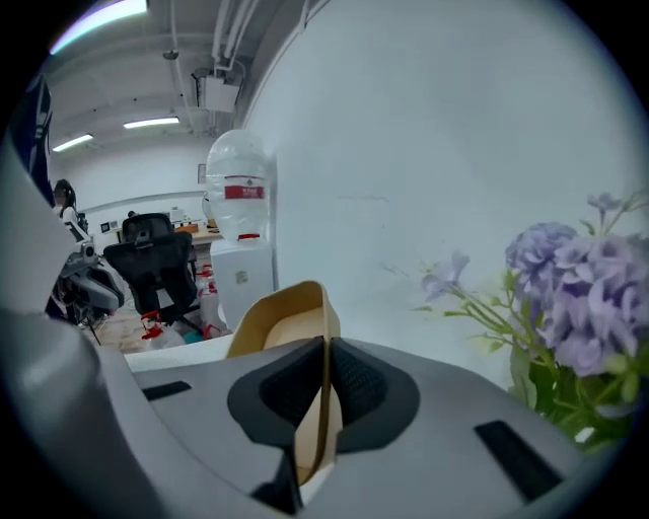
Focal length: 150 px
checking depth order, the point at <374, 156> or the point at <263, 363> nearer the camera?
point at <263, 363>

what is distance of the point at <427, 152> to the camera
[cm] Number only.
16.7

Estimate the depth separation of the point at <201, 172> relative to the point at <241, 248>. [cm] Number only.
272.8

Of the point at <302, 264> and the point at <190, 299>, which has the smaller depth?
point at <302, 264>

